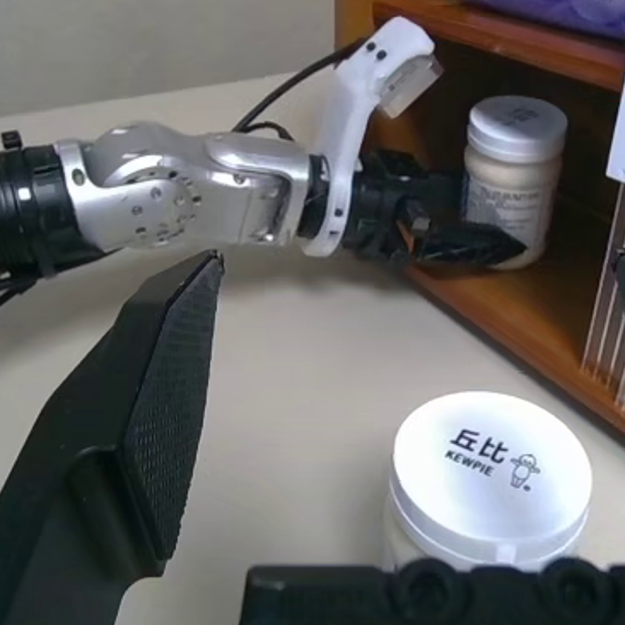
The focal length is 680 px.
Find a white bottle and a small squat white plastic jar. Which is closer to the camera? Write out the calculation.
White bottle: pixel (516, 132), depth ≈ 34.9 cm
Small squat white plastic jar: pixel (489, 484), depth ≈ 18.1 cm
Comparison: 18.1 < 34.9
Closer: small squat white plastic jar
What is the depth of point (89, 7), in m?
0.887
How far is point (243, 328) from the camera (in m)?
0.378
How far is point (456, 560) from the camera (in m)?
0.173
